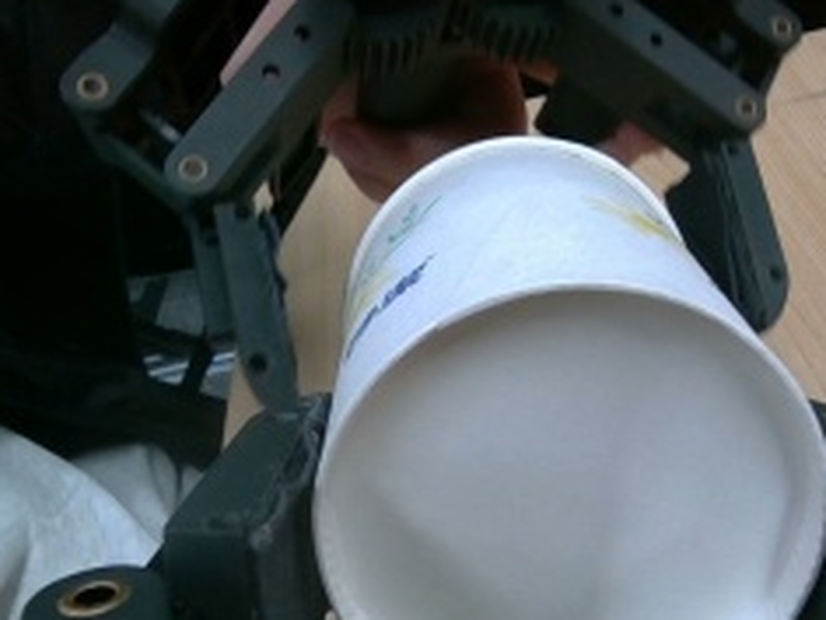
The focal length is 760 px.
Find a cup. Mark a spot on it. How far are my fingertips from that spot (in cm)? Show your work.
Where the fingertips would meet: pixel (545, 453), depth ≈ 11.2 cm
Cup: pixel (568, 516), depth ≈ 7.5 cm
Forward = object depth - fingertip depth = 7.5 - 11.2 = -3.7 cm
Right of the fingertips ≈ -0.1 cm
Down from the fingertips ≈ 0.4 cm
Straight-line distance = √(forward² + right² + down²) = √((-3.7)² + (-0.1)² + 0.4²) = 3.7 cm
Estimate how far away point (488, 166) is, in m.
0.10
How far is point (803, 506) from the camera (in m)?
0.07
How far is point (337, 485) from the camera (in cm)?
7.4
